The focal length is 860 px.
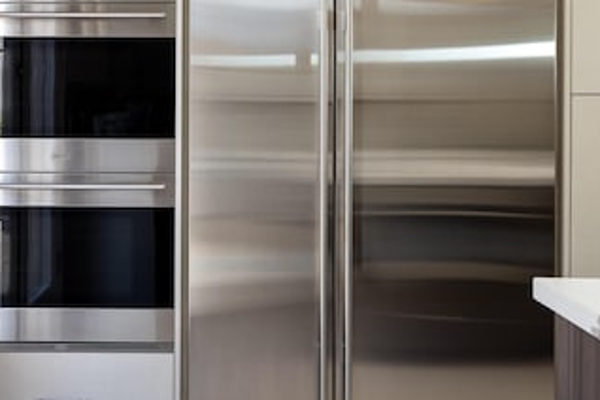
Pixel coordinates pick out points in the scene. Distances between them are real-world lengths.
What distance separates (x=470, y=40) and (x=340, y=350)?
114 centimetres

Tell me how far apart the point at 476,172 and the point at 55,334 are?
5.03 feet

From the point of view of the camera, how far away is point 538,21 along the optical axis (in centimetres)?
290

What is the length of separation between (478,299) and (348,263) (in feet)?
1.51

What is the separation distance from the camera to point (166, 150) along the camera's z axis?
289 centimetres

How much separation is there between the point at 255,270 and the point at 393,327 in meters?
0.51

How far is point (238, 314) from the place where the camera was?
2.94 metres

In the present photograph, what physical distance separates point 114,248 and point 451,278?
115cm

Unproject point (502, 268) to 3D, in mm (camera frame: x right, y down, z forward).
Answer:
(685, 230, 2975)

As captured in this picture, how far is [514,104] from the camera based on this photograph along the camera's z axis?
2916mm

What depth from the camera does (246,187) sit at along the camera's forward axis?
2899 mm

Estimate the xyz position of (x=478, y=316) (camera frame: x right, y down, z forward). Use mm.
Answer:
(602, 390, 2985)

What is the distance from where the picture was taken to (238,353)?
116 inches

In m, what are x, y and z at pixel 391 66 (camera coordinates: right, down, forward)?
(0.31, -0.45, 2.88)

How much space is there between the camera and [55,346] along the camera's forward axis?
2.92m

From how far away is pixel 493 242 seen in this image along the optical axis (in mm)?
2964

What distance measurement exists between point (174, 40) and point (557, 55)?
1.30 metres

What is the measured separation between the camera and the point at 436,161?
2.92 meters
